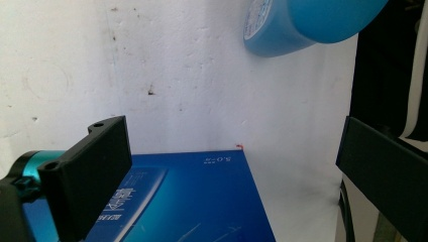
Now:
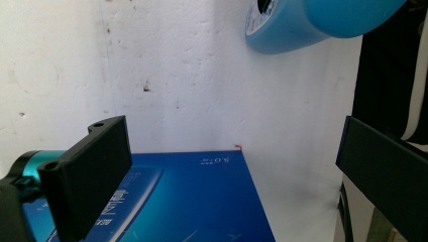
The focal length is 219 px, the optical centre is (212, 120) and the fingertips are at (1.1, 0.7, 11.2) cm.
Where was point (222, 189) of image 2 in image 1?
[224, 186]
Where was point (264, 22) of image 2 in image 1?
[259, 28]
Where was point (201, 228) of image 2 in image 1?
[203, 221]
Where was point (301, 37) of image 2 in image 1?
[292, 42]
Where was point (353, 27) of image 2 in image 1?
[336, 33]
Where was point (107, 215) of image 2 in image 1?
[117, 211]
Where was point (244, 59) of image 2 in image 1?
[244, 62]
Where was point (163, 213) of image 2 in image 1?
[168, 208]
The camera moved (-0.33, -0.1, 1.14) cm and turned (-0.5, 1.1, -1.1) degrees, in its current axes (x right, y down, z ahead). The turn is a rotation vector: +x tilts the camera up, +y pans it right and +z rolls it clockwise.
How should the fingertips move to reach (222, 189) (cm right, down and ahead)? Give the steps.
In image 1: (224, 186)
Lens distortion: small
With the camera's turn undone = (224, 186) rotated by (0.5, -1.1, 1.1) degrees = (219, 184)
Shift in y = 184 - 189 = -5 px, too small to triangulate
Estimated depth ≈ 19.6 cm
Right of the camera = (x - centre x) · depth / focal length = (222 - 212) · 19.6 / 219 = 0.9 cm
Down from the camera = (y - centre y) · depth / focal length = (189 - 120) · 19.6 / 219 = 6.2 cm
Offset = (right, down, depth) - fingertips = (0.9, 6.2, 19.6) - (1.1, 0.7, 11.2) = (-0.2, 5.5, 8.4) cm
If I closed now, would that point be between the fingertips? no
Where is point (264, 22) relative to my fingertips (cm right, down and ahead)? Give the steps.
In image 1: (259, 28)
Lens distortion: small
With the camera's turn undone = (259, 28) rotated by (0.5, -1.1, 1.1) degrees = (257, 27)
Shift in x = 257 - 264 = -7 px, too small to triangulate
Estimated depth ≈ 16.3 cm
Right of the camera = (x - centre x) · depth / focal length = (264 - 212) · 16.3 / 219 = 3.9 cm
Down from the camera = (y - centre y) · depth / focal length = (22 - 120) · 16.3 / 219 = -7.3 cm
Offset = (right, down, depth) - fingertips = (3.9, -7.3, 16.3) - (1.1, 0.7, 11.2) = (2.8, -8.0, 5.1) cm
If I closed now, would that point be between the fingertips? no
